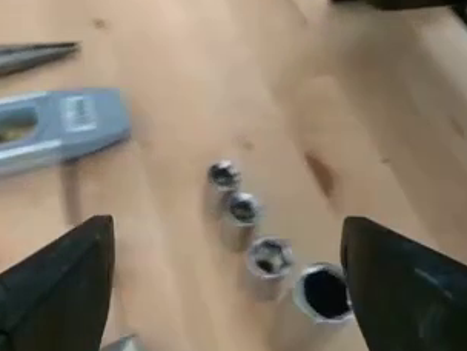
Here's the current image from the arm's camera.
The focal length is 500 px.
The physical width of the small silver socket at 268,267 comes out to 1.8 centimetres.
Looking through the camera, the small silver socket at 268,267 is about 21.2 centimetres away.
